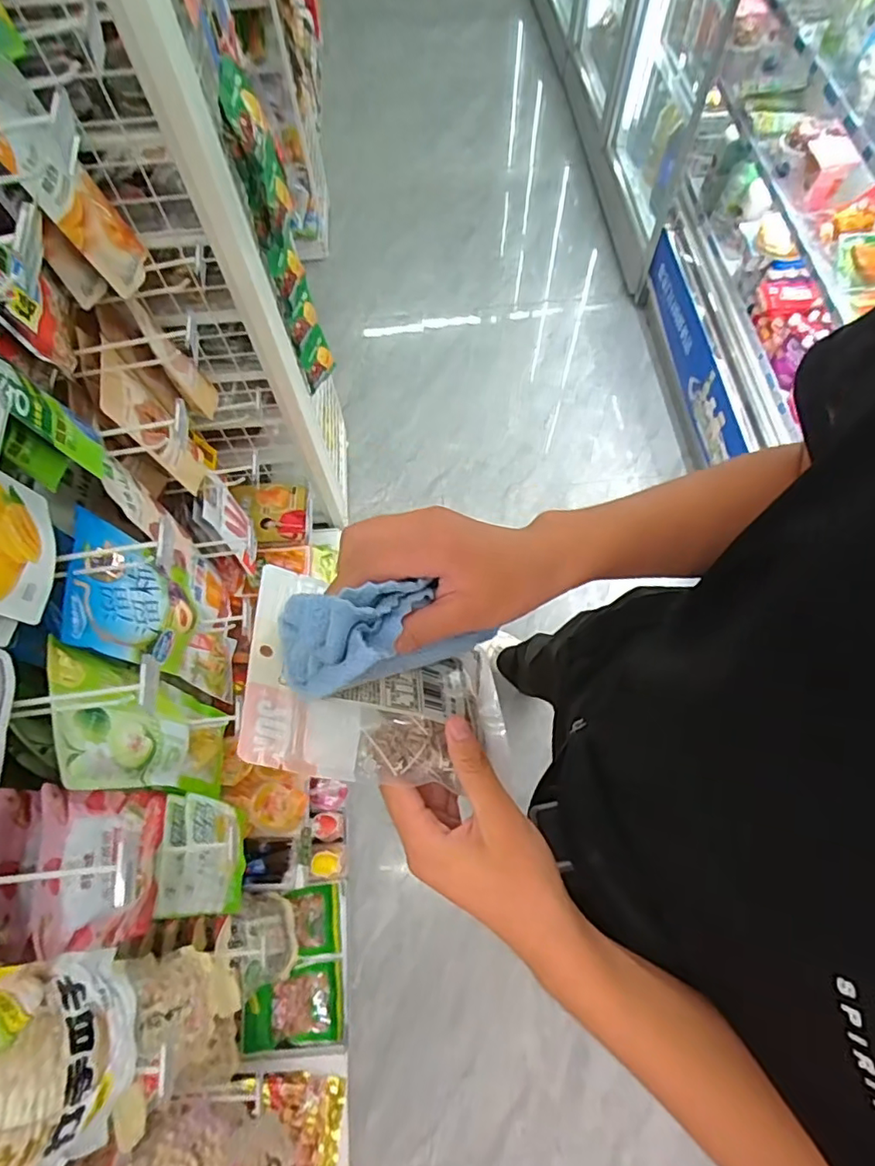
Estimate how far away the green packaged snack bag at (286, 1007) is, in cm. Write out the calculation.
Edges: (241, 1015), (344, 1015)
True size ≈ 21.3 cm
Size in the image = 344 - 241 = 103 px
Focal length ≈ 580 px
Depth = focal length · true size / size in the image = 580 · 21.3 / 103 = 119.9 cm
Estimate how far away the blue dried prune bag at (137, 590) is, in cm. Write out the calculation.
Edges: (64, 576), (199, 614)
True size ≈ 19.4 cm
Size in the image = √((199 - 64)² + (614 - 576)²) = 140 px
Depth = focal length · true size / size in the image = 580 · 19.4 / 140 = 80.4 cm
